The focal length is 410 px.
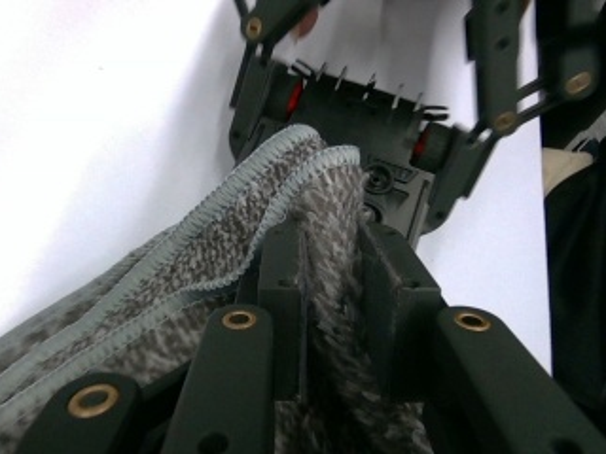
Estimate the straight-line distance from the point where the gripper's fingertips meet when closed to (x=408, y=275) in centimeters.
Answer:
3.8

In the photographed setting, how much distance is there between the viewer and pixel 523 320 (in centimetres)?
16.9

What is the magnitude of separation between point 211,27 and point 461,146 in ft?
0.437

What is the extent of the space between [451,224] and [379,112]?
6.3cm

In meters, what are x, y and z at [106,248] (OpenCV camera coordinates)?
(-0.074, 0.008, 0.153)

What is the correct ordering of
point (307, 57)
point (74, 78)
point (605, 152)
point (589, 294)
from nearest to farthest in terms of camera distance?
point (74, 78) → point (307, 57) → point (589, 294) → point (605, 152)

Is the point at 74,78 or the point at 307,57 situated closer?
the point at 74,78

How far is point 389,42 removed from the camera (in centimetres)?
21.0

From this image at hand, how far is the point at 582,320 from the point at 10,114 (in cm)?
31.9

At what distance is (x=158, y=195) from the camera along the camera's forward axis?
0.536ft

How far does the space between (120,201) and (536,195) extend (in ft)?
0.600

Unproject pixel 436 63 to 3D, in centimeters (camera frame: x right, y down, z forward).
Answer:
(6.8, -8.3, 21.0)

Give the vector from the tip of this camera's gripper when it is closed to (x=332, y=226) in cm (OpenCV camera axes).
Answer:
(0.0, -0.8, -1.5)

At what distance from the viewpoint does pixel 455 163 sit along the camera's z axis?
0.139 m

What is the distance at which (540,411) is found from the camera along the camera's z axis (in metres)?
0.050

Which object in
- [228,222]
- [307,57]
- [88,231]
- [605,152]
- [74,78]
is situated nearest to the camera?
[228,222]

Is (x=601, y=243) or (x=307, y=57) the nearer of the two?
(x=307, y=57)

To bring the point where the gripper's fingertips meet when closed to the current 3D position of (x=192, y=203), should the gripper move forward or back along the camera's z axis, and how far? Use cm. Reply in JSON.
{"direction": "forward", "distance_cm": 5.1}

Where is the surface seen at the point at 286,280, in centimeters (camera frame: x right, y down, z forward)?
(-0.3, 1.0, 7.7)

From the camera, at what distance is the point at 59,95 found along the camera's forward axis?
17.2 centimetres

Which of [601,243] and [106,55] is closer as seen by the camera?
[106,55]

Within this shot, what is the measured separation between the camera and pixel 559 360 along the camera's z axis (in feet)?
0.811

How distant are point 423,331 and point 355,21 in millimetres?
185

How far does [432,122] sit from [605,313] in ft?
0.627

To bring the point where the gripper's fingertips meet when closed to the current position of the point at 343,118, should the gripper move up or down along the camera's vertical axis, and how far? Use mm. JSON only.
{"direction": "up", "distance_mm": 47}

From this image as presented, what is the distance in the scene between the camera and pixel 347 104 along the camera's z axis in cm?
14.9

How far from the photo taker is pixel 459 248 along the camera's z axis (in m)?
0.176
